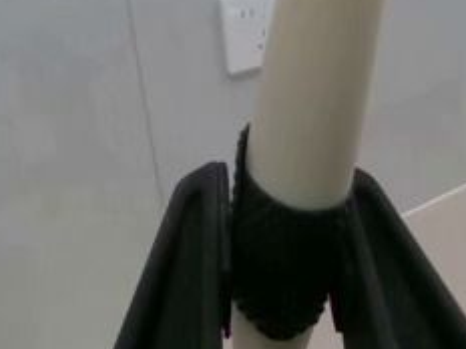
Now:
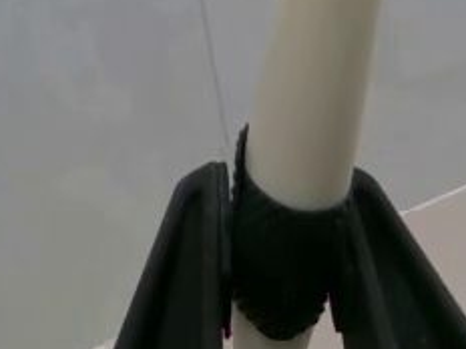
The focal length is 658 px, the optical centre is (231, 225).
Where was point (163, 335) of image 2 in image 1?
on the gripper
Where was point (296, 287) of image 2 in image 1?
on the gripper
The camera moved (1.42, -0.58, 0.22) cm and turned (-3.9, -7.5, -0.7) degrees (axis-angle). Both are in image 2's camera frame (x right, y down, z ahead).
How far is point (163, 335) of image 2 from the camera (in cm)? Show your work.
Match in image 1: it moves with the camera, so can't triangulate
Estimated depth ~ 8.3 cm
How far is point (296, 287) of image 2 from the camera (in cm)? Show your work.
Match in image 1: it moves with the camera, so can't triangulate
Estimated depth ~ 10.0 cm
